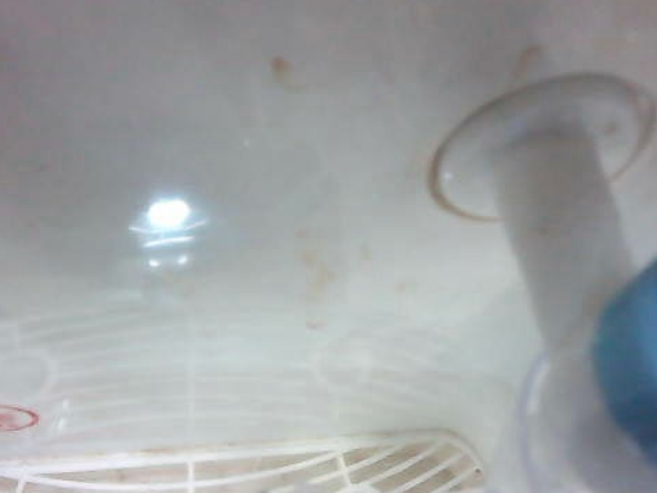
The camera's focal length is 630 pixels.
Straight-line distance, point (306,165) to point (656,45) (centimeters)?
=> 4.9
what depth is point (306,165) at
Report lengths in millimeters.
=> 94
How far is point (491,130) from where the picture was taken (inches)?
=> 3.6
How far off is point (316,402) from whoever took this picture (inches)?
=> 7.9
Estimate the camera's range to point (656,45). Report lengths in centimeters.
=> 8.2
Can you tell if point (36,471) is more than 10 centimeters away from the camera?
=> Yes
